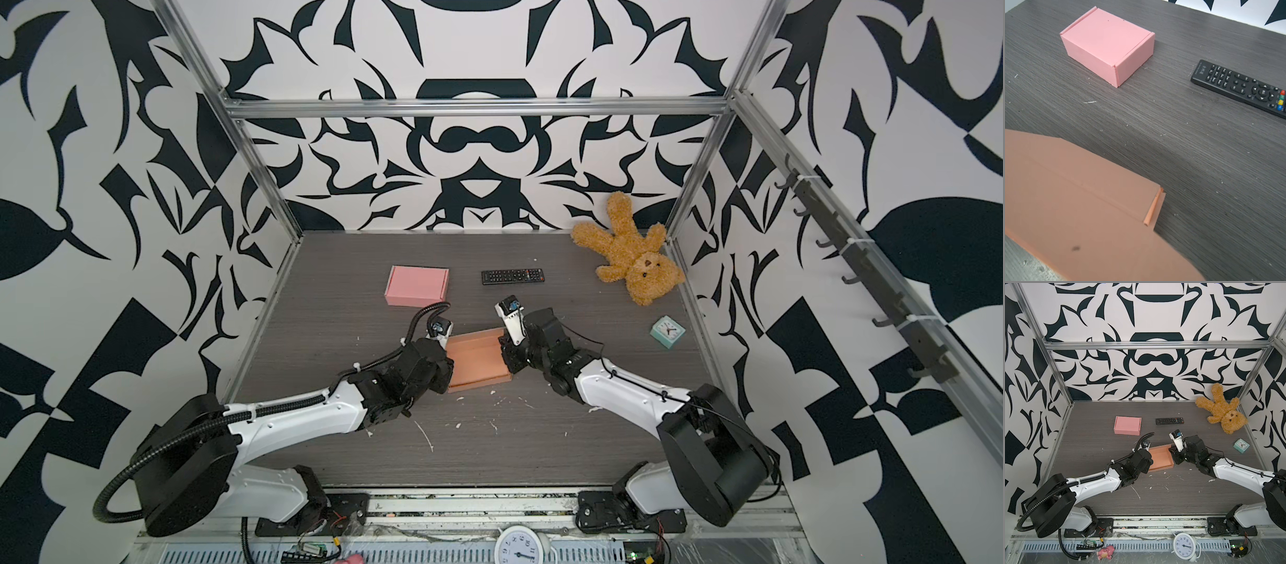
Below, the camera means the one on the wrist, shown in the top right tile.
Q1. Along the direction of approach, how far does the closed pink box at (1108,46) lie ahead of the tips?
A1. Approximately 25.7 centimetres

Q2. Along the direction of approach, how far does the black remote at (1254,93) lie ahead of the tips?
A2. Approximately 17.8 centimetres

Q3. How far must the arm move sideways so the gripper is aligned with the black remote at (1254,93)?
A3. 18.9 centimetres to the right

